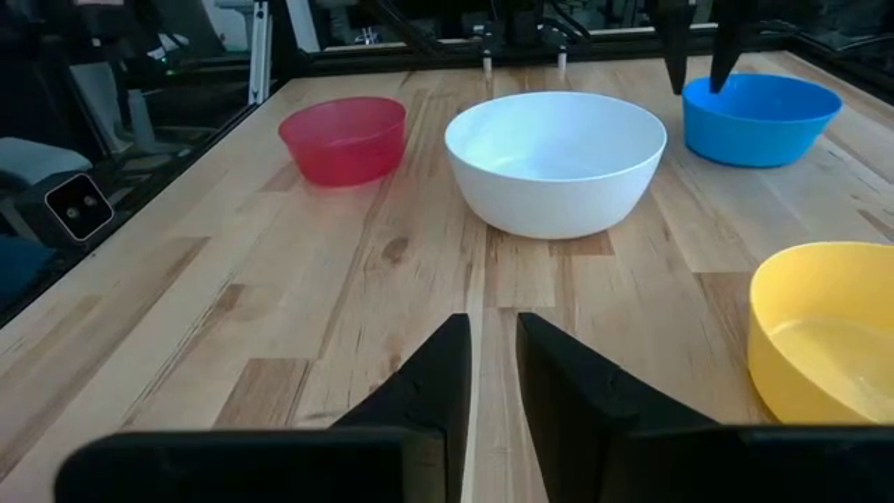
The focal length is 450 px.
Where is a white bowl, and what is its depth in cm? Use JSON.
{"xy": [553, 151], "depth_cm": 40.7}
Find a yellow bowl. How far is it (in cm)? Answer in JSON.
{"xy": [820, 336], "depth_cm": 24.1}
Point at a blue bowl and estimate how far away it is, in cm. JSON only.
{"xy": [752, 125], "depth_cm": 35.8}
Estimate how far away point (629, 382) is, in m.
0.070
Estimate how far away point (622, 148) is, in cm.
37.0
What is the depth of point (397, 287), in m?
0.305
